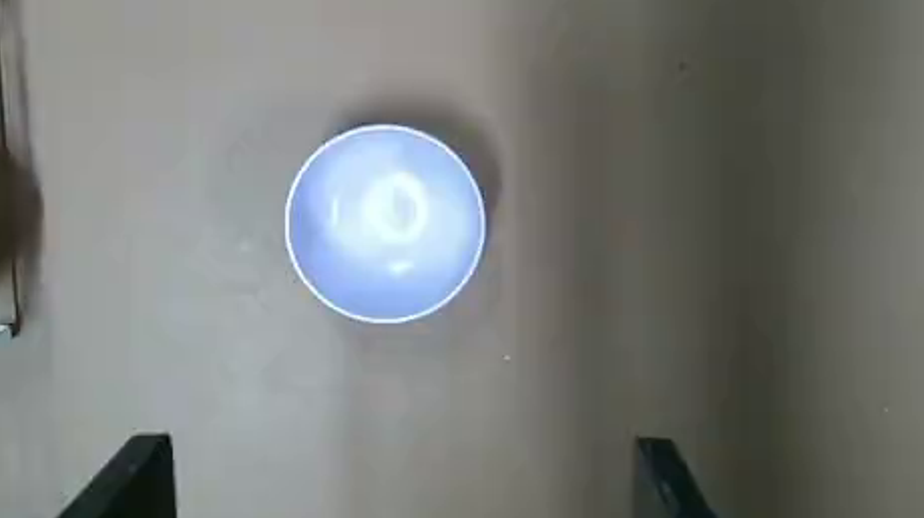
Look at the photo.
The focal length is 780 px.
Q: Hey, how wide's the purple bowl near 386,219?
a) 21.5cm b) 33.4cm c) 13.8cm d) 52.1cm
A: c)
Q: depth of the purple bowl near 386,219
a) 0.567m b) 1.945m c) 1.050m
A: a)
